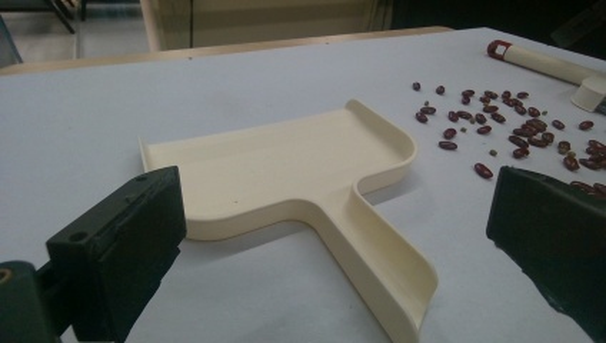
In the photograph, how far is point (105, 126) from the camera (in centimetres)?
23.7

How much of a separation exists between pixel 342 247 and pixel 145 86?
25.6 cm

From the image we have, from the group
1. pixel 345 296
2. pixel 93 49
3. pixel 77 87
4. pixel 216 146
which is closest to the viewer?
pixel 345 296

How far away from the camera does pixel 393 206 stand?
0.191 metres

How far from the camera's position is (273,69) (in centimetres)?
35.9

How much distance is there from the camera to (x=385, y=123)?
23.9 cm

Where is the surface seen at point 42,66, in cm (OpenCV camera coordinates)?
(-29.9, -12.1, 35.3)

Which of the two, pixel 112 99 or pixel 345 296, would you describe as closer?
pixel 345 296

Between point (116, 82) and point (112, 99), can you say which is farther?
point (116, 82)

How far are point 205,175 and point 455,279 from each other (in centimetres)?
15.4

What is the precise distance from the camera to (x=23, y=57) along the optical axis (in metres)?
2.002

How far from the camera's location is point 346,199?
189 mm

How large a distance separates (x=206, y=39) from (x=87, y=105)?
132.0 cm

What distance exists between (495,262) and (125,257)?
0.172 meters

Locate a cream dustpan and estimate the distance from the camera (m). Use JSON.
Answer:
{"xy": [286, 172], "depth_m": 0.207}

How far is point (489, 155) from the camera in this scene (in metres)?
0.246

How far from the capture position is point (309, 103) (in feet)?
0.965

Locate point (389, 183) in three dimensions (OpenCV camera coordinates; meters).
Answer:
(0.055, 0.008, 0.199)
